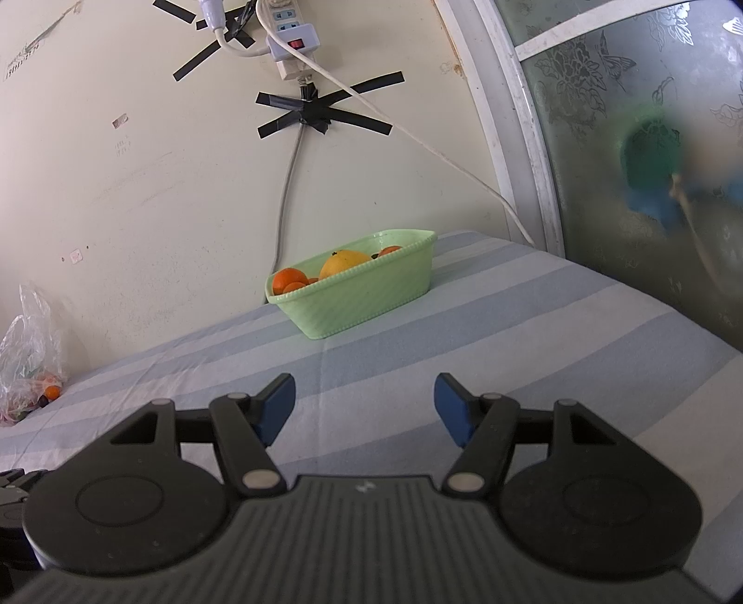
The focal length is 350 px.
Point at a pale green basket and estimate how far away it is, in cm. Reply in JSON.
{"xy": [377, 286], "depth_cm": 30.9}
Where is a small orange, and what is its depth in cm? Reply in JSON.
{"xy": [287, 275], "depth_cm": 33.9}
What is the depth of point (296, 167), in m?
0.48
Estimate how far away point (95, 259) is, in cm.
48.2
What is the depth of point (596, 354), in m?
0.16
